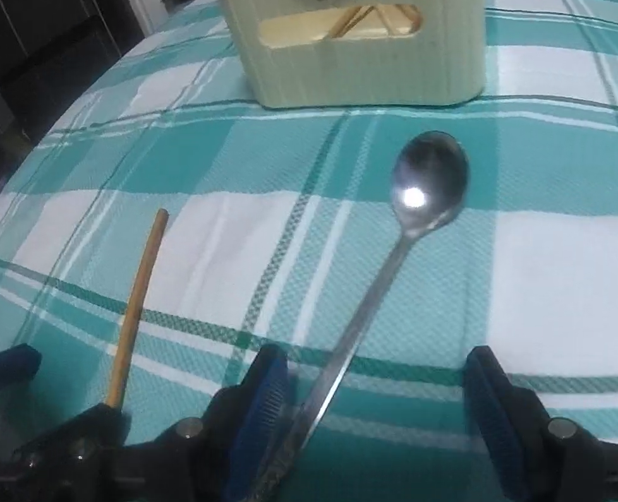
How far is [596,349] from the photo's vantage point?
10.7 cm

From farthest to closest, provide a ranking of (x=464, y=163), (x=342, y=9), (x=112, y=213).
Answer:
(x=112, y=213) > (x=342, y=9) > (x=464, y=163)

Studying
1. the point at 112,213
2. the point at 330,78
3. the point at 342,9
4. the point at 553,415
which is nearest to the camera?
the point at 553,415

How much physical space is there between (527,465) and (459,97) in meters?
0.199

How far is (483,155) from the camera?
0.177 m

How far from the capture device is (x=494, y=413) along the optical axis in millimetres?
85

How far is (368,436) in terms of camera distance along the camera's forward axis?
0.118 metres

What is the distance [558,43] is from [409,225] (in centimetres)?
22.3

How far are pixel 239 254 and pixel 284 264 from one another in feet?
0.082

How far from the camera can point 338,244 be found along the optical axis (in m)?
0.169

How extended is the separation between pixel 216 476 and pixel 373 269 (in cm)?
10.5

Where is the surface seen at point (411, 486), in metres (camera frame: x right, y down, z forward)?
(0.029, 0.075, 0.104)

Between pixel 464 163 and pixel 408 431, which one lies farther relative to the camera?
pixel 464 163

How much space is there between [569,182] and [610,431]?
116 millimetres

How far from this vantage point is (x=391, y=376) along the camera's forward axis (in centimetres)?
12.8

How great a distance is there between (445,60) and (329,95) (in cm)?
7.6

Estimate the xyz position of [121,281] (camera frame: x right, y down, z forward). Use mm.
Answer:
(-105, 17, 197)

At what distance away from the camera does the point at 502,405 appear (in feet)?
0.271

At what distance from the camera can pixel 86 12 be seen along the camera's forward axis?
2.389 feet

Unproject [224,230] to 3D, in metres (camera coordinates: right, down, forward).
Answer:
(-0.043, -0.010, 0.194)

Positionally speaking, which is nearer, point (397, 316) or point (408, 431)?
point (408, 431)

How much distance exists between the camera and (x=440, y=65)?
0.187 m
